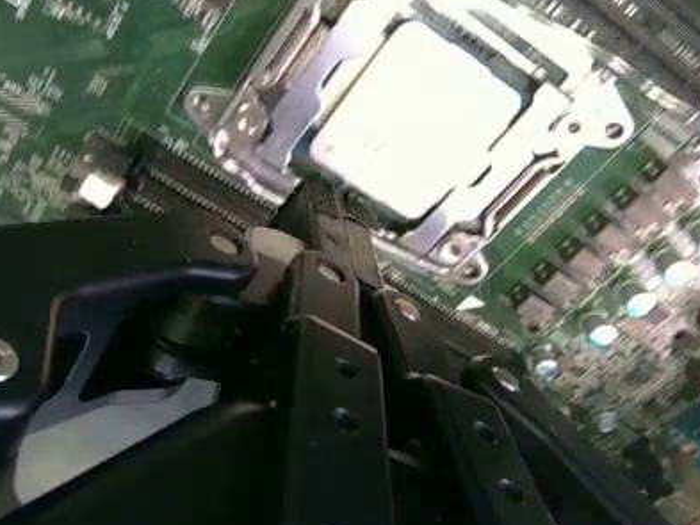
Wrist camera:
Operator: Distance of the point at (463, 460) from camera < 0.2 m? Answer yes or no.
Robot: Yes.
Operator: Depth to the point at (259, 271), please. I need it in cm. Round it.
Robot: The distance between the lens and the point at (259, 271) is 12 cm.
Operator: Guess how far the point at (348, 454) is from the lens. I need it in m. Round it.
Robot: The distance from the camera to the point at (348, 454) is 0.08 m.
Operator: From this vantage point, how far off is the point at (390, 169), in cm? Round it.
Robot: The camera sees the point at (390, 169) at a depth of 19 cm.
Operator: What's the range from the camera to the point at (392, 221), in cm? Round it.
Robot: From the lens, the point at (392, 221) is about 20 cm away.
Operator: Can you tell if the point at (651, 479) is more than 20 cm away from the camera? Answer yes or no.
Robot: Yes.
